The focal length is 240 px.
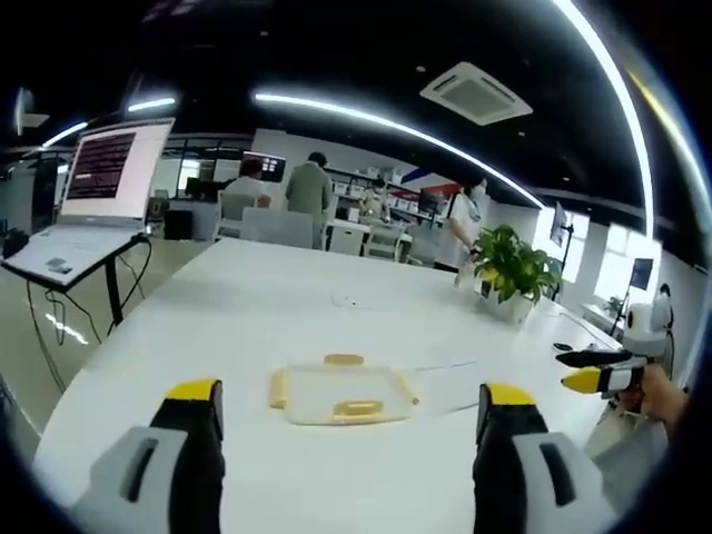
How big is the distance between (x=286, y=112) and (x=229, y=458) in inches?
229.91

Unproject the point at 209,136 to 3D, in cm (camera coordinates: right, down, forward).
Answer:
(-358.0, -350.9, 431.3)

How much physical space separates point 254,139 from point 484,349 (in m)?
6.323

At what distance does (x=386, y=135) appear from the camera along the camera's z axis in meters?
4.810

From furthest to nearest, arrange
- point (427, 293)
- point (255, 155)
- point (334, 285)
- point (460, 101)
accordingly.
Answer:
point (255, 155)
point (460, 101)
point (427, 293)
point (334, 285)

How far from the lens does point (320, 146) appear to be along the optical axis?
532.7cm

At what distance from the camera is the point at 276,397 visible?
0.259m

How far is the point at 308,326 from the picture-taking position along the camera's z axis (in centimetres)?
45.7

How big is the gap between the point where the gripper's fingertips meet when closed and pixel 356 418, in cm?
17.1

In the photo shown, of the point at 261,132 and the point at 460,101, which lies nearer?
the point at 460,101

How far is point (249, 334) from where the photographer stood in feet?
1.236

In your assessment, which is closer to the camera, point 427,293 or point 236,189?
point 427,293

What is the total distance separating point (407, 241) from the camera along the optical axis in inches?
135.08

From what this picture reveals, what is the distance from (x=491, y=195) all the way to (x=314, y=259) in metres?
6.942

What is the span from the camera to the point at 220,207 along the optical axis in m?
2.071

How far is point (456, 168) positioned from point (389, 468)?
22.414 feet

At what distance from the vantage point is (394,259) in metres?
3.461

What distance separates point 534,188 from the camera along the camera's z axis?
428.8 cm

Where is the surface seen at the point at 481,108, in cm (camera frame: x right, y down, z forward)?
(158.2, -205.1, 199.5)

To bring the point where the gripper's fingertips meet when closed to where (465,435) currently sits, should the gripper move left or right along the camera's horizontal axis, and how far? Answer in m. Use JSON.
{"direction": "right", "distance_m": 0.157}

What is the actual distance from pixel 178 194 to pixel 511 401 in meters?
6.387

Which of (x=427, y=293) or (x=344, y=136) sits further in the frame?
(x=344, y=136)

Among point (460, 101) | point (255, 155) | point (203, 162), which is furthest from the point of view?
point (203, 162)

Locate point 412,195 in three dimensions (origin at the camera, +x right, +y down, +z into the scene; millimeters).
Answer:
(1671, -2245, 6120)

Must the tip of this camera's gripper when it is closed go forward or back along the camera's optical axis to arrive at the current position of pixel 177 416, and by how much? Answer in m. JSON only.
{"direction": "back", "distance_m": 0.067}

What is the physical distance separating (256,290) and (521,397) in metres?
0.579

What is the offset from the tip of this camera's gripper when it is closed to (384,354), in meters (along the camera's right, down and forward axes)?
(0.062, 0.093, 0.288)
